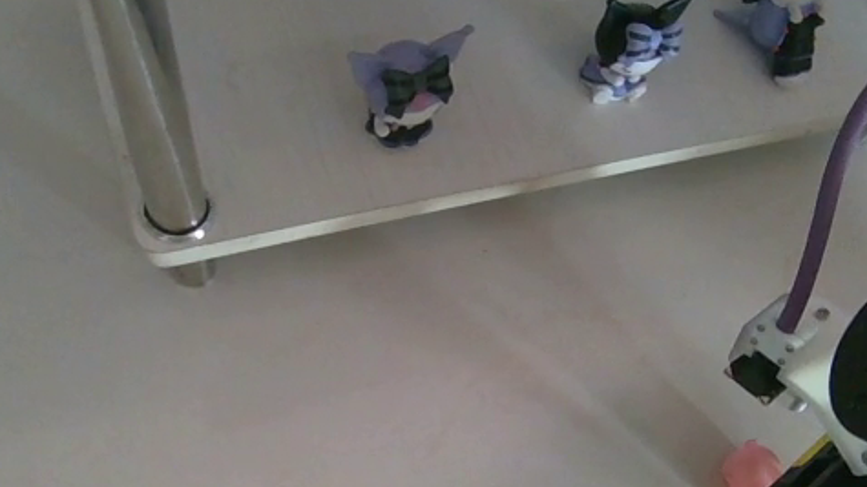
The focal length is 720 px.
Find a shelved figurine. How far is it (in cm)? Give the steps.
Pixel: (637, 37)
Edges: (600, 28), (675, 56)
Span in pixels = sqrt((675 - 600)**2 + (56 - 28)**2) = 80 px
Physical span ~ 3.9 cm
Distance = focal length * physical span / span in pixels = 720 * 3.9 / 80 = 35.1 cm
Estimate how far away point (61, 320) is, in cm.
35.0
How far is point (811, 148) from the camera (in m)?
0.490
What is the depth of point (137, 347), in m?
0.354
